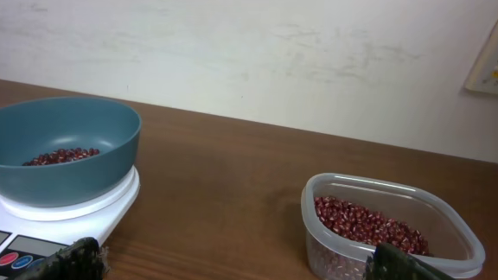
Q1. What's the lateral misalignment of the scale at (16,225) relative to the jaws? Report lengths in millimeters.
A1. 222 mm left.

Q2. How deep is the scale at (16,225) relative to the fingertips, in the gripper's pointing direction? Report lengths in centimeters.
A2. Approx. 14.8 cm.

